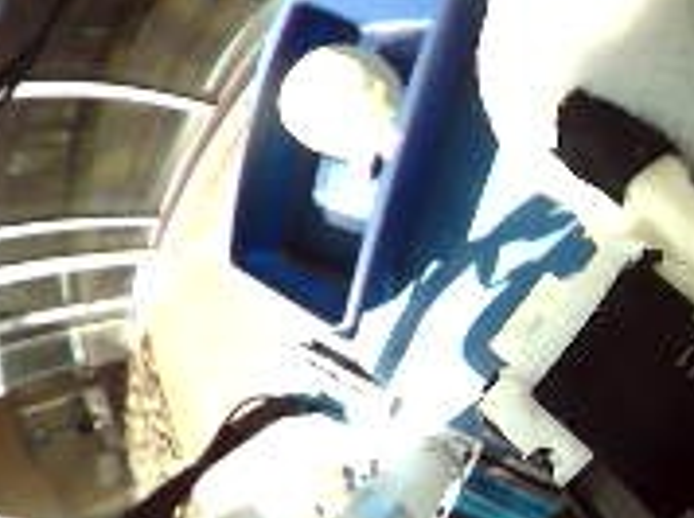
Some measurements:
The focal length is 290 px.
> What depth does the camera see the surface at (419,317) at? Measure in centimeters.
34
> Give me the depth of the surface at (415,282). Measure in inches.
13
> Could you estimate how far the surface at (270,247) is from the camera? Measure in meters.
0.46
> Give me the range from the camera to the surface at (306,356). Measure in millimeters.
529
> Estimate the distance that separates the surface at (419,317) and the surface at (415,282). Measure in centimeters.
4
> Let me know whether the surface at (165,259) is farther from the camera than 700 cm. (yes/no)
no
